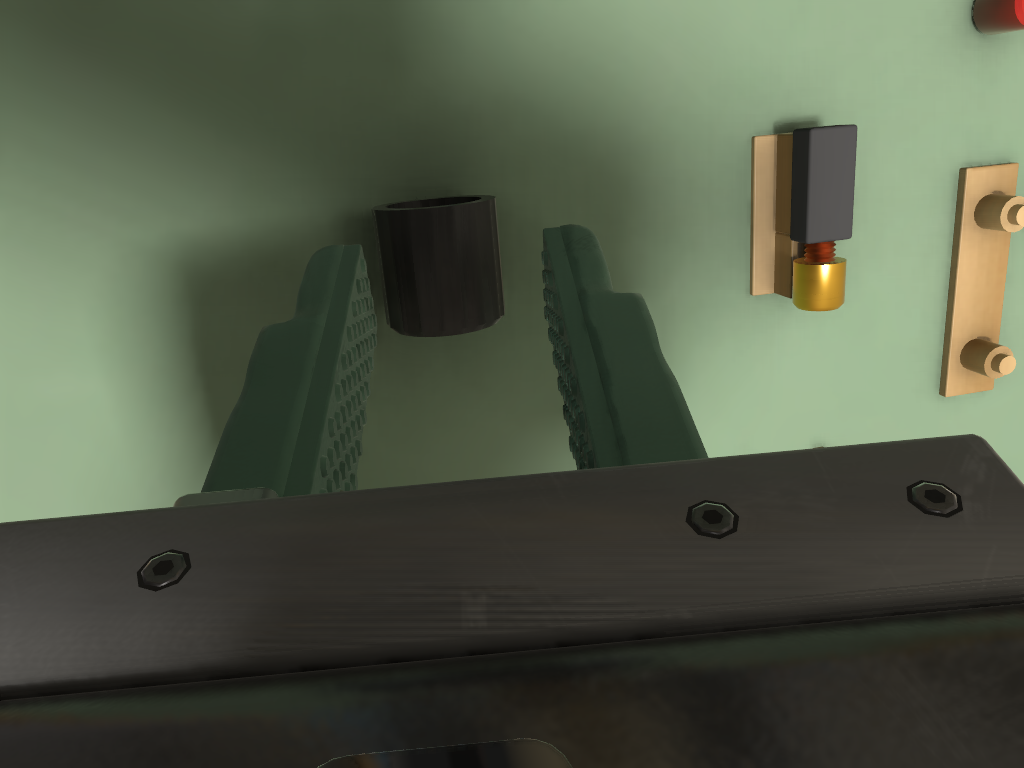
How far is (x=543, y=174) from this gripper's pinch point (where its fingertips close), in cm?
4.2

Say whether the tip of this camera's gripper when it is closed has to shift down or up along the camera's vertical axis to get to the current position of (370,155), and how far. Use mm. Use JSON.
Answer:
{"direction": "up", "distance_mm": 30}

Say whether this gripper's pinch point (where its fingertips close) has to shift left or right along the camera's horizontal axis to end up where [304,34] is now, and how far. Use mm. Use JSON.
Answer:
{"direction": "left", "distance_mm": 33}

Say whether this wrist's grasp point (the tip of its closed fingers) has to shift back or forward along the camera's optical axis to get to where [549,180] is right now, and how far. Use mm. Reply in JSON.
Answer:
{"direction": "forward", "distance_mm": 25}

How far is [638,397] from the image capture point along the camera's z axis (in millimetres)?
108

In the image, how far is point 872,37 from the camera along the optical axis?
0.193 meters

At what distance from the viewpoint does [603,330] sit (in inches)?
4.81

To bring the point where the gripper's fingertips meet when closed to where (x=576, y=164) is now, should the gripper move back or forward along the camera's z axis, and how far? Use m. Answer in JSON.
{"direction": "forward", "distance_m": 0.025}

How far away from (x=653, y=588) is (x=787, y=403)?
0.166 m

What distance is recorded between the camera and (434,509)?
0.076m

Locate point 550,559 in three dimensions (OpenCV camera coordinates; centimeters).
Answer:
(0.3, 1.6, 7.0)

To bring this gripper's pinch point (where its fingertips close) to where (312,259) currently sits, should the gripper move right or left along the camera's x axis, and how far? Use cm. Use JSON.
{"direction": "left", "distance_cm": 2.7}

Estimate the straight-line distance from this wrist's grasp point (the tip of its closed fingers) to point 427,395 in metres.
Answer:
0.044

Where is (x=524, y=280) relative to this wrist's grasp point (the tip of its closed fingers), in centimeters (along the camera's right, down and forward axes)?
(1.4, -0.4, 3.1)

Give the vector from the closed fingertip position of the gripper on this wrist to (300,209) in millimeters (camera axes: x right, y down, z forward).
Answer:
(-37, -18, 16)

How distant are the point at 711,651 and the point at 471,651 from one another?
1.9 centimetres

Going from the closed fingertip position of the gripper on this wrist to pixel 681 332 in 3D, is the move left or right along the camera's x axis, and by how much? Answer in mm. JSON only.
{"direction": "right", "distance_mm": 56}

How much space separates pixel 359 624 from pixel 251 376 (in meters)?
0.064

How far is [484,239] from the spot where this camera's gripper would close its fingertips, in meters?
0.011

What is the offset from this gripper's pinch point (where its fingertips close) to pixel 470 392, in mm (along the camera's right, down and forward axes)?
(1, 24, 37)
